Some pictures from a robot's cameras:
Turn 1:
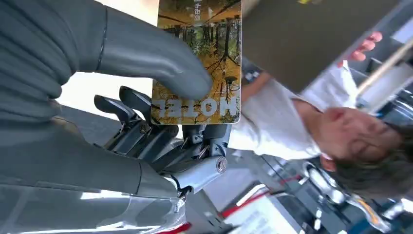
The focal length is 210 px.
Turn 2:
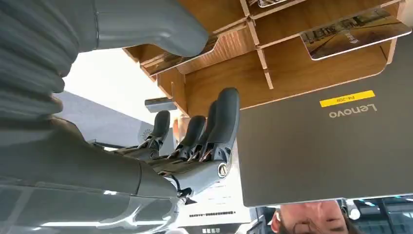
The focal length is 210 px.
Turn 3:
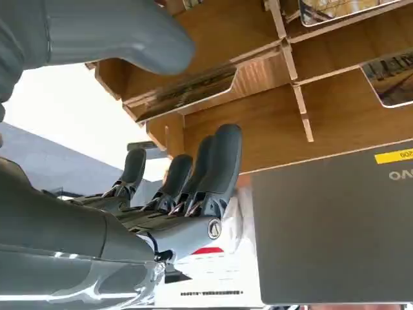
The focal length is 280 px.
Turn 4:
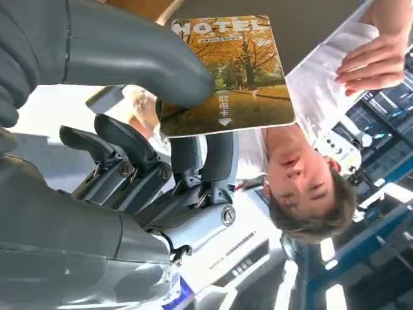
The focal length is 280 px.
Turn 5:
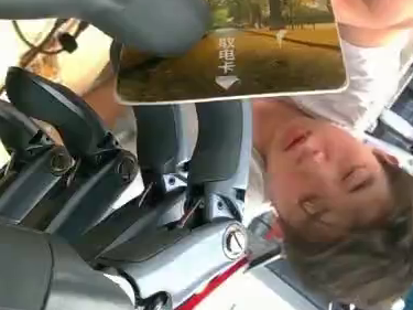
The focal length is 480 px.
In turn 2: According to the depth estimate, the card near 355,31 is 141 mm from the camera.
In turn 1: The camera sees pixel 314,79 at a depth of 311 mm.
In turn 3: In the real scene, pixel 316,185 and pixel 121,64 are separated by 250 mm, point to point.
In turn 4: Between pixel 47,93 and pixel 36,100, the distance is 21 mm.
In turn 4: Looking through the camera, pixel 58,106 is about 491 mm away.
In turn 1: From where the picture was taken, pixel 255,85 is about 686 mm away.
